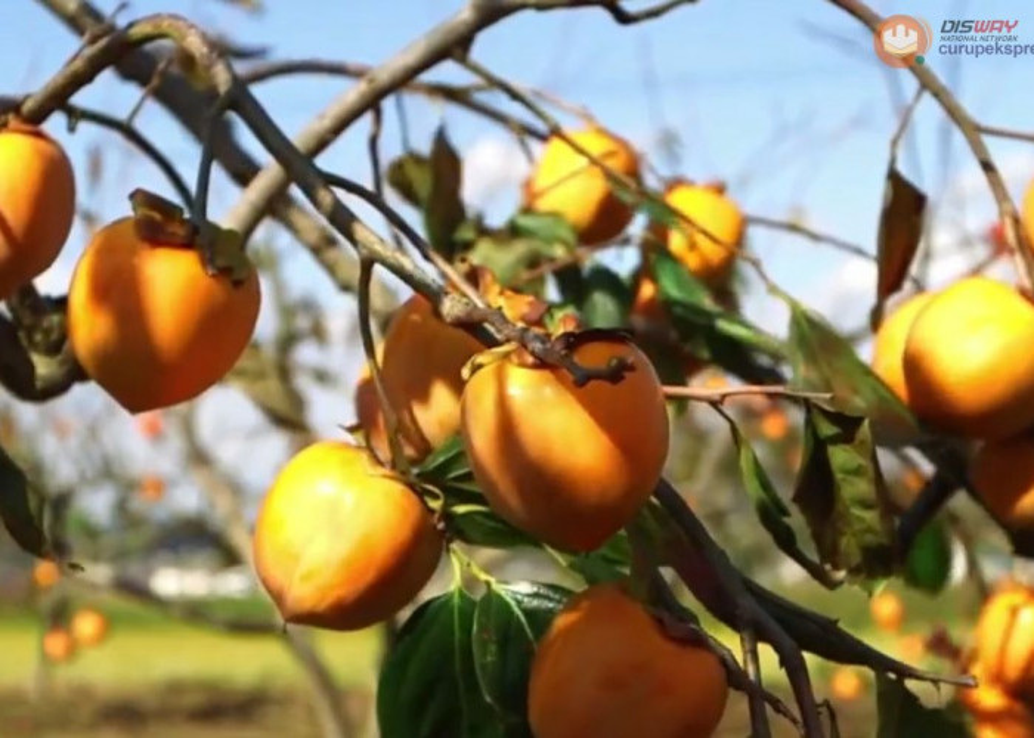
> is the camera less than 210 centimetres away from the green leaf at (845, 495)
Yes
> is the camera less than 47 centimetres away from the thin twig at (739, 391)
No
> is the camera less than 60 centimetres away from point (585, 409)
No
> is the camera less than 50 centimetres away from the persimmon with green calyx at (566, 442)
No
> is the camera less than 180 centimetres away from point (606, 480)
Yes
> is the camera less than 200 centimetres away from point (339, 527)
Yes
